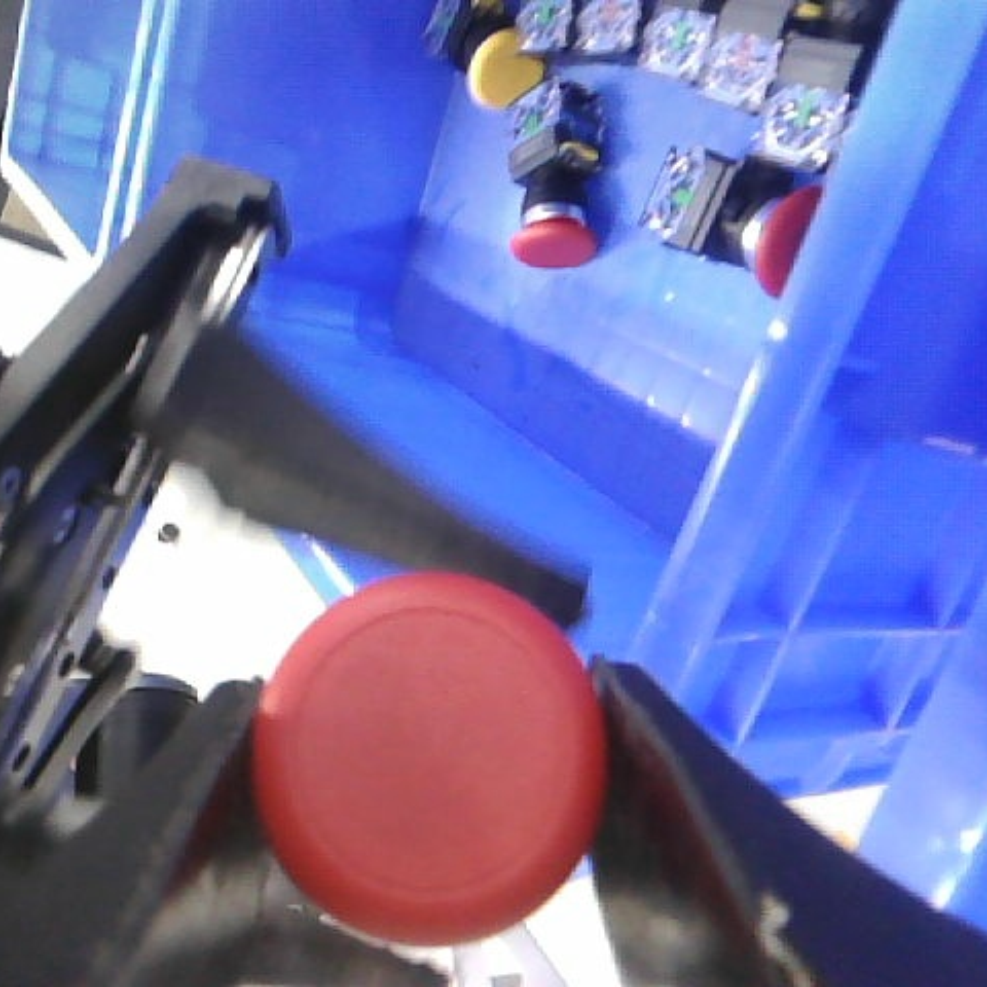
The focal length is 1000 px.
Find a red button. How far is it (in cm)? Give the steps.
Location: (430, 745)
Edge pixels: (363, 589), (495, 930)
Span in pixels = √((495 − 363)² + (930 − 589)²) = 366 px
Physical span ≈ 3.5 cm
Distance = focal length × physical span ÷ span in pixels = 1000 × 3.5 ÷ 366 = 9.6 cm
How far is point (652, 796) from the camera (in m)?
0.09
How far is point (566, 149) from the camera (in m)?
0.44
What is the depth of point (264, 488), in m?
0.16
